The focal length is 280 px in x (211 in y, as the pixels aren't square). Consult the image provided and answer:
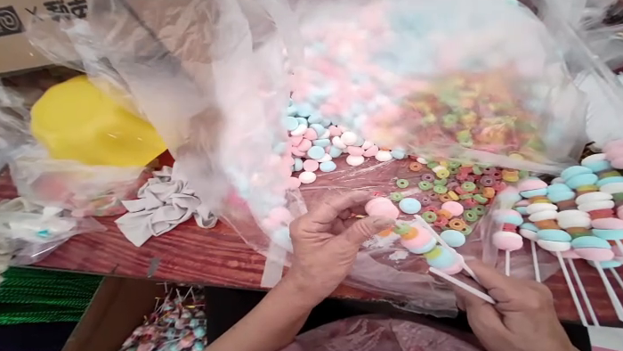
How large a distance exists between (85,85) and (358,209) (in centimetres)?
45.5

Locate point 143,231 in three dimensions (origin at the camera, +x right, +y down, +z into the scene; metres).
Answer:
(-0.248, 0.109, 0.427)

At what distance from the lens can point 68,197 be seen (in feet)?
1.402

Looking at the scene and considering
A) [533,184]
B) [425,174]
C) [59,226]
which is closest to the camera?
[533,184]

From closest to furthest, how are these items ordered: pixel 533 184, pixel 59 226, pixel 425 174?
1. pixel 533 184
2. pixel 425 174
3. pixel 59 226

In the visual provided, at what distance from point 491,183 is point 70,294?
1.096 metres

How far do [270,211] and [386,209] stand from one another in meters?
0.179

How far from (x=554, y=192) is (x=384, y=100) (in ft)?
0.863

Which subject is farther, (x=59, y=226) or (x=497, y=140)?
(x=59, y=226)

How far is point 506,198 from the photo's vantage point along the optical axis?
33.0 centimetres

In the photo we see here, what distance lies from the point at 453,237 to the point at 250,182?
265 millimetres

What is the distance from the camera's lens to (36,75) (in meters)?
0.540

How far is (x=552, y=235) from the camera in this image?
29.0 centimetres

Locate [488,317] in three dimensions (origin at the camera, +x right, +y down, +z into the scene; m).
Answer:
(0.139, 0.146, 0.220)

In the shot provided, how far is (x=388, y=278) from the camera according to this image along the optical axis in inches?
11.86

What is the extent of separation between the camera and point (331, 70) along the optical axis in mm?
440

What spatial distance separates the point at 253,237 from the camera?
1.204 feet

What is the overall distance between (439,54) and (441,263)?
0.398 meters

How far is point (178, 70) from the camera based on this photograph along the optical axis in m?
0.291

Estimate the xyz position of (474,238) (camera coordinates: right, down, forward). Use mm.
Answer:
(194, 98, 330)

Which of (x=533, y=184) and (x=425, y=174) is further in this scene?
(x=425, y=174)

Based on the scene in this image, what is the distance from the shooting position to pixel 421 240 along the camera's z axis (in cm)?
25.2
